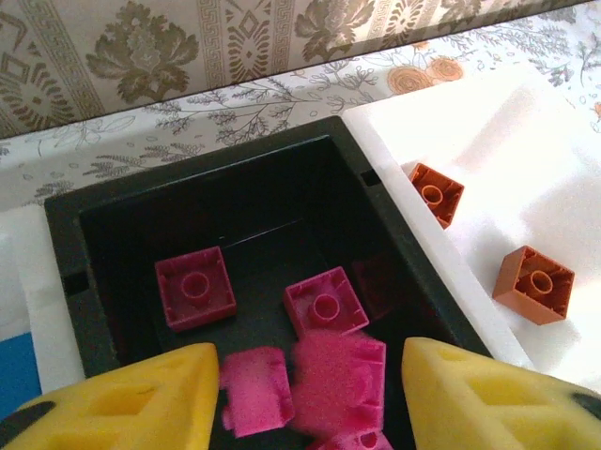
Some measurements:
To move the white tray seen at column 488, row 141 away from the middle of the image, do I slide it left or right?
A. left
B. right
B
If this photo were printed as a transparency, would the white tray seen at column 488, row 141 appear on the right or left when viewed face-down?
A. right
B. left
B
